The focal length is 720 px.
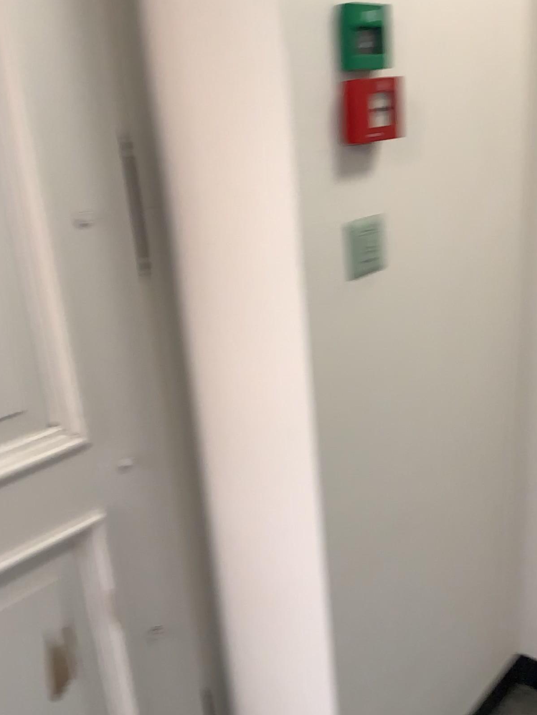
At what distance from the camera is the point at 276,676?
1.45 metres

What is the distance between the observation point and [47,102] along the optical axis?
101 cm

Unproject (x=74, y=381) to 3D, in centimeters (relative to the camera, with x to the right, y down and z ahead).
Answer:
(-30, 4, 110)

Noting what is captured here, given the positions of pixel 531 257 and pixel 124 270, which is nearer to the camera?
pixel 124 270

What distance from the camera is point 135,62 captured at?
1067mm

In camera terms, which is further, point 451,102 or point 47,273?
point 451,102

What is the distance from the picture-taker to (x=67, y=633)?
3.87ft

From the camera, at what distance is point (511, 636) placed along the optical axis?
1802mm

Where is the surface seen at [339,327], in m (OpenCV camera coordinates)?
(0.11, -0.05, 1.09)

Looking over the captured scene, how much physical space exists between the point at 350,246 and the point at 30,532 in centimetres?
65

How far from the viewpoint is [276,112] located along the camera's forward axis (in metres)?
1.01

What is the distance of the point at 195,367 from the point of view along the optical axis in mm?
1243

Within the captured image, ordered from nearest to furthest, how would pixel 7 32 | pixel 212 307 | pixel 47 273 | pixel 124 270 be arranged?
1. pixel 7 32
2. pixel 47 273
3. pixel 124 270
4. pixel 212 307

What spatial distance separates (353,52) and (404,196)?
0.24m

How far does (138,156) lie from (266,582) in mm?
822

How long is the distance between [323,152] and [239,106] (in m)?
0.16

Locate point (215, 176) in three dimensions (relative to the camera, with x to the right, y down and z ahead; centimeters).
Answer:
(-8, -28, 112)

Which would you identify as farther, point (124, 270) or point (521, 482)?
point (521, 482)

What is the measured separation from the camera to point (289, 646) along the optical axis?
4.55 ft

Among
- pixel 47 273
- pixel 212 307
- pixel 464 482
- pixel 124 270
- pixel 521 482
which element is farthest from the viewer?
pixel 521 482

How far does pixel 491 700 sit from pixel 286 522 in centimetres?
90

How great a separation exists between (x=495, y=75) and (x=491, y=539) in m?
0.96

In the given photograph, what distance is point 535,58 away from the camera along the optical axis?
54.4 inches
